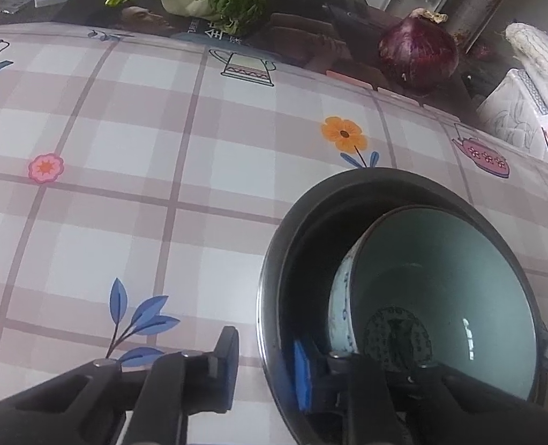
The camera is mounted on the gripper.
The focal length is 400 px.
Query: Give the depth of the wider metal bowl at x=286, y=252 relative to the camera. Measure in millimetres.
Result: 155 mm
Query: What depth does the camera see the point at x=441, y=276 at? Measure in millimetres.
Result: 197 mm
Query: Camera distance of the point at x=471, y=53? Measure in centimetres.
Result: 169.9 cm
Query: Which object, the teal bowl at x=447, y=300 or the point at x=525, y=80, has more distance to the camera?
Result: the point at x=525, y=80
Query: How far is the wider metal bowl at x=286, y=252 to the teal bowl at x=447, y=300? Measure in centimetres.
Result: 10.3 cm
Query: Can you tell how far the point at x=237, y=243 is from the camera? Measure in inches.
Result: 8.3 in
